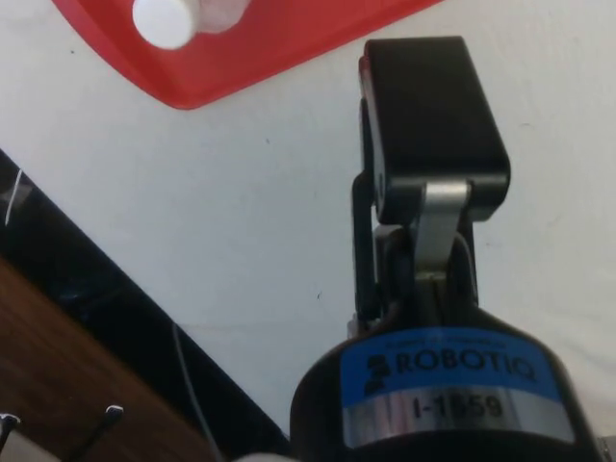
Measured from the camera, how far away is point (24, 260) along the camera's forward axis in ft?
2.873

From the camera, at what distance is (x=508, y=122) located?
0.568 m

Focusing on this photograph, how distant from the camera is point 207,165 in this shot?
2.115 ft

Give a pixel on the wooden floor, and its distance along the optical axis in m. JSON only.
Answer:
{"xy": [88, 376], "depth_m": 1.052}

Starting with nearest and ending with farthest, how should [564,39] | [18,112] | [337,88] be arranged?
[564,39]
[337,88]
[18,112]

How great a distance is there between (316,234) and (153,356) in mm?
472

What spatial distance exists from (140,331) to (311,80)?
58.4 cm

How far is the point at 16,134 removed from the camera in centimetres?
64.3

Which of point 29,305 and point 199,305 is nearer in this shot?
point 199,305

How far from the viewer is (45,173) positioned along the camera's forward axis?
67.9 cm

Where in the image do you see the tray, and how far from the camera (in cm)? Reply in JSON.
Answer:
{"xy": [290, 43], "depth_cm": 53.2}

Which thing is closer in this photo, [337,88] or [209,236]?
[337,88]

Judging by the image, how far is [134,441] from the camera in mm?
1204

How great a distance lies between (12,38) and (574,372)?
80.2cm

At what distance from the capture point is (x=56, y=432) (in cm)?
121.6

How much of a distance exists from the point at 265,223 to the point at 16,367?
638mm

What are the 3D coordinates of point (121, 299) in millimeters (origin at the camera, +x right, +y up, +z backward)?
(-292, -91, -914)

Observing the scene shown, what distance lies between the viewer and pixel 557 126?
1.854 ft

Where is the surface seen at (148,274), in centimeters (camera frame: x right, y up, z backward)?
(-21.6, -4.5, -78.7)
